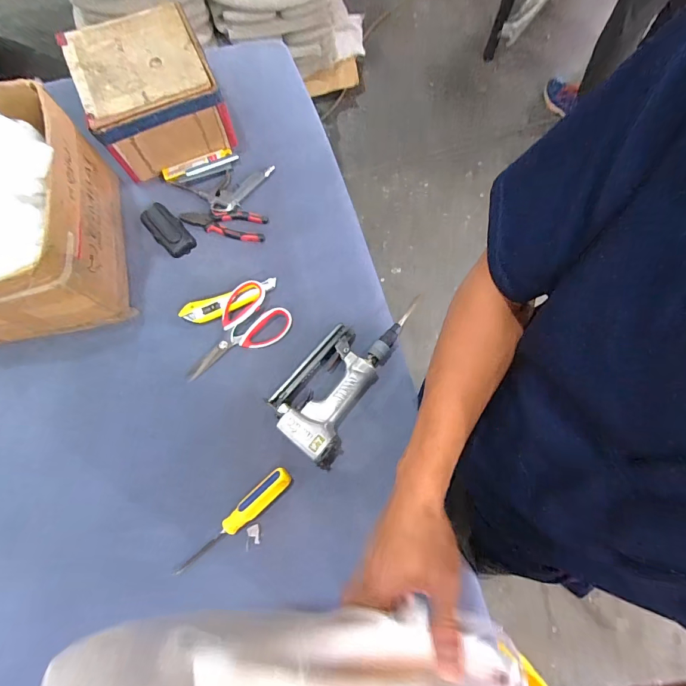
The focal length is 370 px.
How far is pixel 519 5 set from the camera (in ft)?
4.653

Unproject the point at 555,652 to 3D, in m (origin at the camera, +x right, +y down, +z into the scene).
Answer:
(0.641, 0.936, 1.123)

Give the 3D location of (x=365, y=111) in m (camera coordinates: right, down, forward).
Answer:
(0.105, -1.060, 1.700)

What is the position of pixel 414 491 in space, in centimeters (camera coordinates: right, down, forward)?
(6.1, 12.7, 31.7)

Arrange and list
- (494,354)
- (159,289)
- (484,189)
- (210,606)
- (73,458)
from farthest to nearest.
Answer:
(484,189)
(159,289)
(73,458)
(210,606)
(494,354)

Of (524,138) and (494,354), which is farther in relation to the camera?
(524,138)

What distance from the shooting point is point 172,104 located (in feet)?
1.957

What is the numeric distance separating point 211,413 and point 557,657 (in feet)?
4.257

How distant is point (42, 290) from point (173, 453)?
0.289 meters

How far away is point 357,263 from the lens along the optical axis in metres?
0.684

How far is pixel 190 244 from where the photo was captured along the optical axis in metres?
0.652

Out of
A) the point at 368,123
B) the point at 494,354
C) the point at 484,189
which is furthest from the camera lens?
the point at 368,123

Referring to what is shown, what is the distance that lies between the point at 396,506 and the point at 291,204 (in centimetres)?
57.0

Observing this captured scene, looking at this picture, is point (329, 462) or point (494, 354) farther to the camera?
point (329, 462)

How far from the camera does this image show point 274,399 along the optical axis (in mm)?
576

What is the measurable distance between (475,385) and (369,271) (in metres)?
0.387

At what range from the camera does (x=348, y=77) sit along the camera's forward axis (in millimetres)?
1673

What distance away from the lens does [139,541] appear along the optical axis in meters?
0.536

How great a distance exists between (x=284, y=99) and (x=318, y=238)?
1.022ft

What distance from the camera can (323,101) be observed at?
65.99 inches

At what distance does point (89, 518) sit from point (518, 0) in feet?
6.736

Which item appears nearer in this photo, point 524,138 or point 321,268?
point 321,268

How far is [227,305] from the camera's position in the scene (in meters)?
0.628
